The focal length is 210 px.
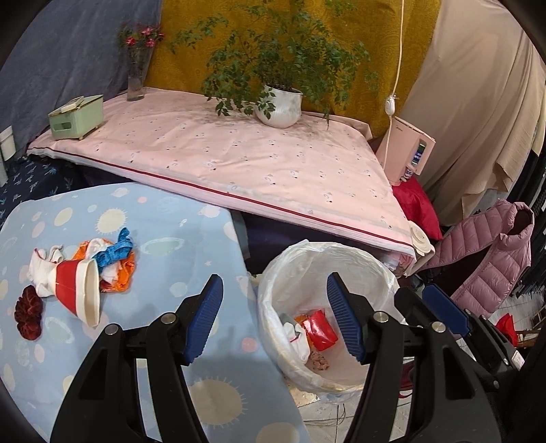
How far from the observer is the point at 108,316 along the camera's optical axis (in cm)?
19.1

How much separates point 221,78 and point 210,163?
0.268 meters

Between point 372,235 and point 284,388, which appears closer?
point 284,388

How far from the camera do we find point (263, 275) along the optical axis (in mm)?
276

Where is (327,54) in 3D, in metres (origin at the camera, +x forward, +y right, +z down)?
(0.474, 0.165, -0.511)

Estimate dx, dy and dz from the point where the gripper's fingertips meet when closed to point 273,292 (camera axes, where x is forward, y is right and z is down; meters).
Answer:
(0.133, 0.000, 0.059)

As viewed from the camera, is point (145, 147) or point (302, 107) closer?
point (145, 147)

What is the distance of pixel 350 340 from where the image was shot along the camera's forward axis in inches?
2.96

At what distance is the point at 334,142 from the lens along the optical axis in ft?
2.292

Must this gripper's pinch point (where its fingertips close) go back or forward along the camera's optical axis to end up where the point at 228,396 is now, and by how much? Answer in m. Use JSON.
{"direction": "forward", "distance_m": 0.039}

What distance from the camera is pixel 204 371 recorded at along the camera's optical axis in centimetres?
18.5

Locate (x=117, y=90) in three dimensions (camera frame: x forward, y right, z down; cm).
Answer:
(74.8, -86.6, -73.1)

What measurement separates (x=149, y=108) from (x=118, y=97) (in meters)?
0.412

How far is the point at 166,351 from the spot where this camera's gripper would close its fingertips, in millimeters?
84

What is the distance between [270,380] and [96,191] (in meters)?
0.483

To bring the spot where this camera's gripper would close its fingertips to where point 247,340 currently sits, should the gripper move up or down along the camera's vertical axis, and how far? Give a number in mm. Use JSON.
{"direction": "down", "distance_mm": 111}

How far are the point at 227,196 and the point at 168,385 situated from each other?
1.151ft

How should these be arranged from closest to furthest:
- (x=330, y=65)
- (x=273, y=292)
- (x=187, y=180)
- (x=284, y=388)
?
(x=284, y=388) → (x=273, y=292) → (x=187, y=180) → (x=330, y=65)

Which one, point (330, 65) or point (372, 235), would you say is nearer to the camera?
point (372, 235)

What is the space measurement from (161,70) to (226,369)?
1.253 meters

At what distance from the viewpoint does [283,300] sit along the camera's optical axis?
1.377 ft

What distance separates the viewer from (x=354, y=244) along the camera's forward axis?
40.0cm

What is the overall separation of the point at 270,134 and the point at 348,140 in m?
0.339

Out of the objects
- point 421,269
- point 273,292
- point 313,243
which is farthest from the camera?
point 421,269

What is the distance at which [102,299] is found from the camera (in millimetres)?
203

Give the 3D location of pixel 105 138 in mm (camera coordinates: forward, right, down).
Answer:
(429, -488, -241)

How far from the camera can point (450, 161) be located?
2.457 ft
